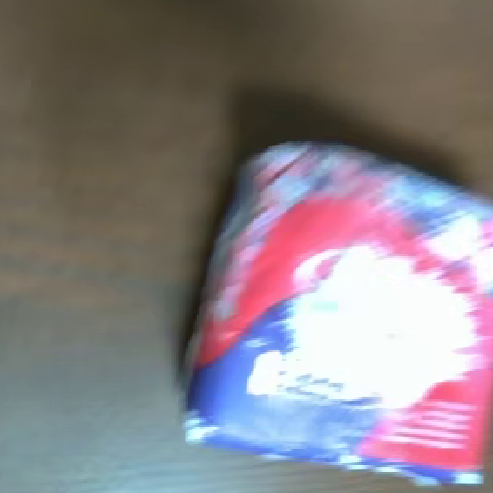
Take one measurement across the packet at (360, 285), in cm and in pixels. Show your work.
Physical size ≈ 12.0 cm
Opposite edges: (325, 462), (385, 161)
Apparent size = √((385 - 325)² + (462 - 161)²) = 307 px
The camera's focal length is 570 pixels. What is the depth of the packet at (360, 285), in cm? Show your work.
Depth = focal length × physical size / apparent size = 570 × 12.0 / 307 = 22.3 cm
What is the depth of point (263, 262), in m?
0.212
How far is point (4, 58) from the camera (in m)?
0.239
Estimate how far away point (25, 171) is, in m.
0.243
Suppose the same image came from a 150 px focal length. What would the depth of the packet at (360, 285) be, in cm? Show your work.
Depth = focal length × physical size / apparent size = 150 × 12.0 / 307 = 5.9 cm
